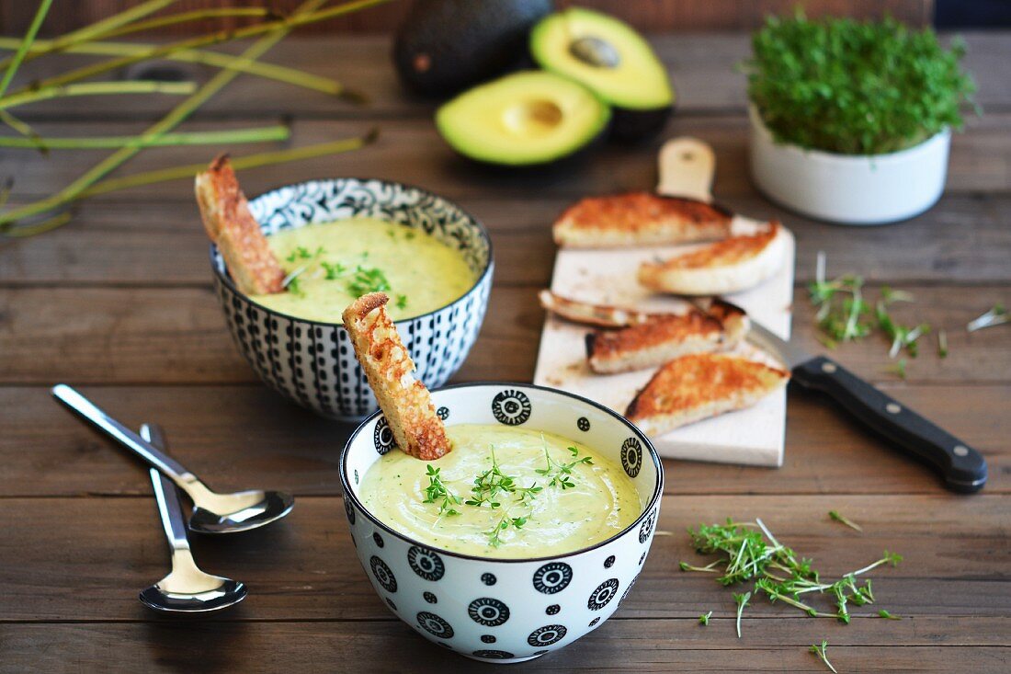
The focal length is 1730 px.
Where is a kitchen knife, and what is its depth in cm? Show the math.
Location: (881, 413)
Edge pixels: (752, 328), (984, 482)
Span in pixels = sqrt((984 - 752)**2 + (482 - 328)**2) = 278 px
Actual span ~ 12.7 cm
Depth = focal length * actual span / span in pixels = 1730 * 12.7 / 278 = 79.0 cm
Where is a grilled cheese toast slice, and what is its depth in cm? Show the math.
Location: (639, 221)
Edge pixels: (554, 224), (732, 219)
Span in pixels = sqrt((732 - 554)**2 + (224 - 219)**2) = 178 px
Actual span ~ 9.7 cm
Depth = focal length * actual span / span in pixels = 1730 * 9.7 / 178 = 94.3 cm
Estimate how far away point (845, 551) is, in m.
0.727
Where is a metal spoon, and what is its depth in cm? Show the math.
Location: (186, 481)
Edge pixels: (52, 392), (266, 523)
Span in pixels = sqrt((266 - 52)**2 + (523 - 392)**2) = 251 px
Actual span ~ 10.7 cm
Depth = focal length * actual span / span in pixels = 1730 * 10.7 / 251 = 73.7 cm
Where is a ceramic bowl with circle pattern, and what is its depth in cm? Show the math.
Location: (506, 586)
Edge pixels: (376, 592), (661, 471)
Span in pixels = sqrt((661 - 376)**2 + (592 - 471)**2) = 310 px
Actual span ~ 11.4 cm
Depth = focal length * actual span / span in pixels = 1730 * 11.4 / 310 = 63.6 cm
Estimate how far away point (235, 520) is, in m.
0.730
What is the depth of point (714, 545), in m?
0.720
